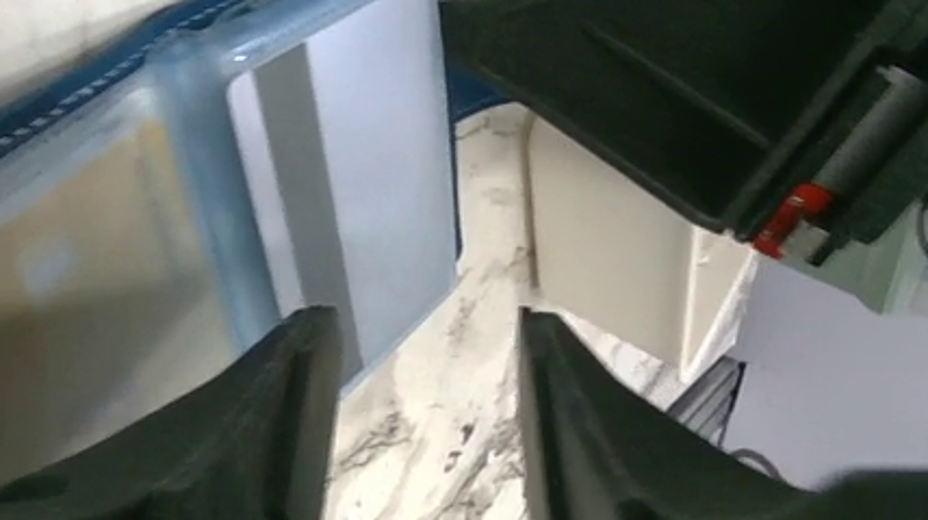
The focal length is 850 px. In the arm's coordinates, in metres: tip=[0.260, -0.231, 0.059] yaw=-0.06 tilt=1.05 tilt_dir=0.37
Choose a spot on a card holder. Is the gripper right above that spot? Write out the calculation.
Card holder: pixel (3, 297)
Spot straight below the gripper: (277, 273)
Offset right in the image: about -0.050 m
Offset up in the image: about 0.023 m, ignoring height (the point only appears below the landing spot because of the viewpoint)
Image right, in the arm's axes = (cos(yaw), sin(yaw)) = (cos(-0.06), sin(-0.06)) = (0.998, -0.060)
Image up, in the arm's axes = (-sin(yaw), cos(yaw)) = (0.060, 0.998)
Move = offset right * image right + offset up * image up = -0.050 * (0.998, -0.060) + 0.023 * (0.060, 0.998) = (-0.049, 0.026) m
Target = tip + move = (0.260, -0.231) + (-0.049, 0.026) = (0.211, -0.205) m
Distance to move = sqrt((-0.049)^2 + 0.026^2) = 0.055 m
Lined up (within 0.02 m)? 0.055 >= 0.02, so no
